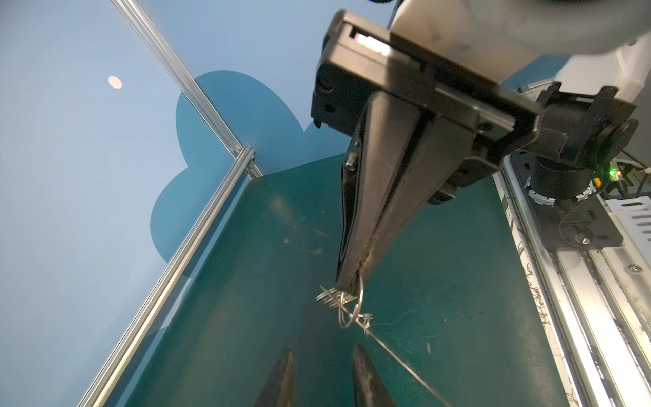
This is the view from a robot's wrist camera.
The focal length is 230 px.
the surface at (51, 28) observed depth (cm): 42
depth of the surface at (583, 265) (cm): 28
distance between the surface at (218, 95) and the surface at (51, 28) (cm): 30
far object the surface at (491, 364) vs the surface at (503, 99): surface at (491, 364)
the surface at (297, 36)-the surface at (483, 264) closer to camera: surface at (483, 264)
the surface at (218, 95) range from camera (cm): 65
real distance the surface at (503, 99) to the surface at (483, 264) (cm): 31
